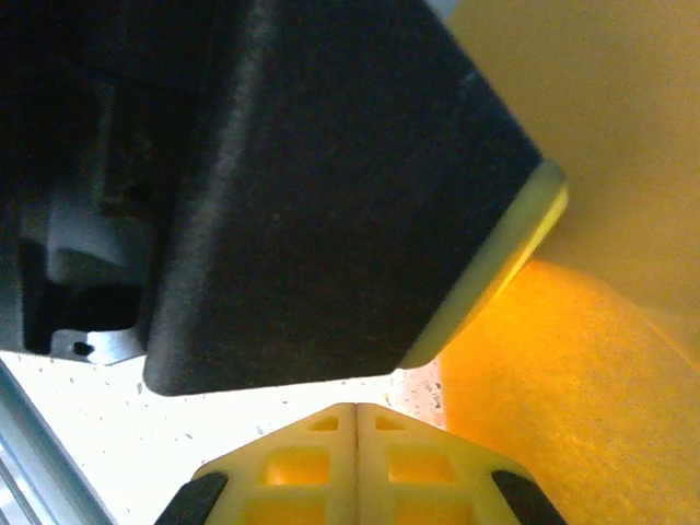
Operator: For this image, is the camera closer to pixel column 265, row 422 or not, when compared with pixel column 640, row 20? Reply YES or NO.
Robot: NO.
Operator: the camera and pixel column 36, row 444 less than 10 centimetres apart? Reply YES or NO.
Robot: NO.
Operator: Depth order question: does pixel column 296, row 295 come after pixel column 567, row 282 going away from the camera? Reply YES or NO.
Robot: NO.
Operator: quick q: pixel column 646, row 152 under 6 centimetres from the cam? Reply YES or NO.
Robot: NO.
